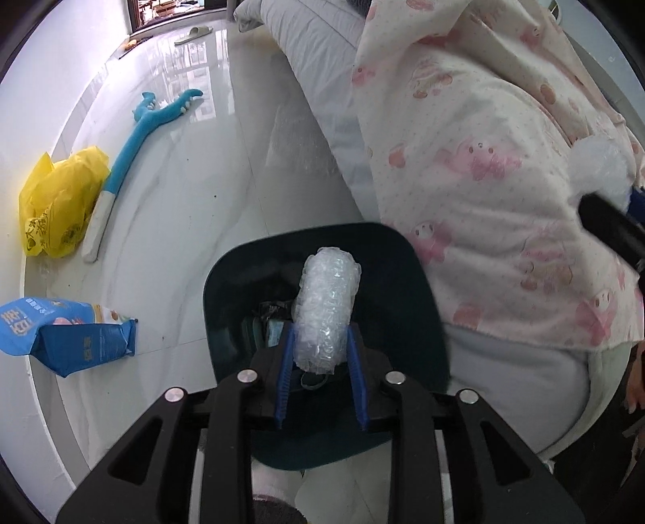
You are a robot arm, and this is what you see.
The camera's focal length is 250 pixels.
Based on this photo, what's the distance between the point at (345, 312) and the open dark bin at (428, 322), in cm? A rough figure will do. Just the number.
17

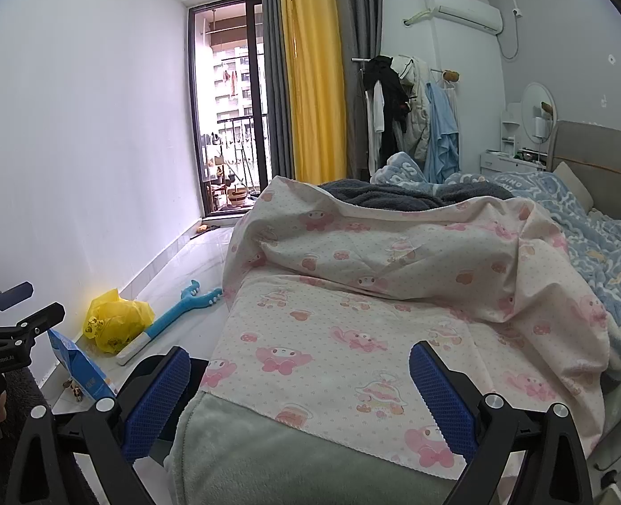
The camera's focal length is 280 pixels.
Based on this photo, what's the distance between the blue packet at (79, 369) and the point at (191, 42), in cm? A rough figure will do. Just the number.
275

